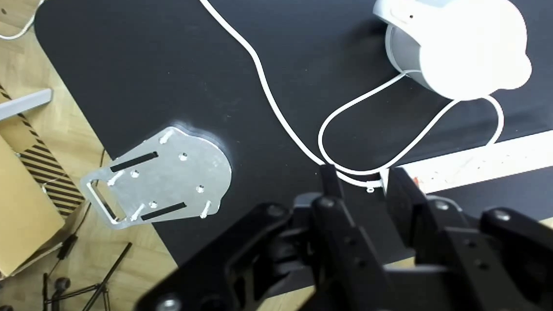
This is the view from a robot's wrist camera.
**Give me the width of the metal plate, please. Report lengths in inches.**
roughly 6.5 in

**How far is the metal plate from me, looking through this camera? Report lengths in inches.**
roughly 26.1 in

